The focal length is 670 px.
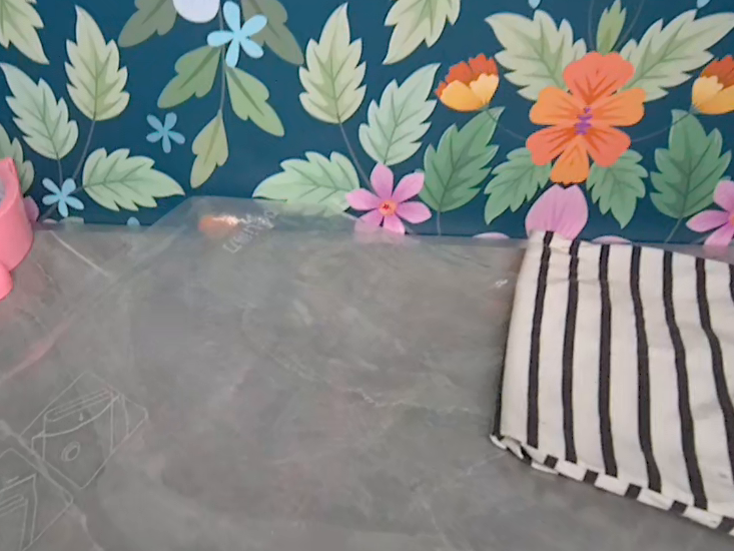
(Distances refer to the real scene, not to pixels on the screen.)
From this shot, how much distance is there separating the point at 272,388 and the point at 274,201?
16.9cm

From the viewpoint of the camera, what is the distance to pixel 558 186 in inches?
20.05

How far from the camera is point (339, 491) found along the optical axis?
32.9cm

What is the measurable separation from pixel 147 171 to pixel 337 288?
16.6 cm

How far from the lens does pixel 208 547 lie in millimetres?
296

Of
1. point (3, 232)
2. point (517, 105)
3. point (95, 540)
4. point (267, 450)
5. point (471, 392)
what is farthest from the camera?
point (517, 105)

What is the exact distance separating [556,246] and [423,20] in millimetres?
177

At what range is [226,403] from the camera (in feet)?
1.198

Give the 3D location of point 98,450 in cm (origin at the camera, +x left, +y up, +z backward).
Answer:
(14.3, -8.7, -33.0)

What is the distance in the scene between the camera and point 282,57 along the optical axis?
45.0 cm

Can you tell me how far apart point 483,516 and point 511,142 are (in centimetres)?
25.5

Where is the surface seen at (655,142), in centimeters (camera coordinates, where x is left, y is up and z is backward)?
(-18.5, 7.9, -49.5)

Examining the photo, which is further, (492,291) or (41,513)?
(492,291)

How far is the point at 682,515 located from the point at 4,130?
47.8 cm

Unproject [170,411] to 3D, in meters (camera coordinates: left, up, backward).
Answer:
(0.111, -0.071, -0.356)

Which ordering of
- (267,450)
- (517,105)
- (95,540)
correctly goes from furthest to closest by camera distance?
(517,105) > (267,450) > (95,540)

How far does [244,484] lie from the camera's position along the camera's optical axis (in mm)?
325

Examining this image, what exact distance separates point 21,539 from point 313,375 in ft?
0.579

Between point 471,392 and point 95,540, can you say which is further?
point 471,392

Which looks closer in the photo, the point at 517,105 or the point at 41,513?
the point at 41,513

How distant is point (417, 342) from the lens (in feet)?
1.369

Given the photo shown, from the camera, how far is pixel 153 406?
0.357 metres

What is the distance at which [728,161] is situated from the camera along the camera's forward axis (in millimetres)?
503
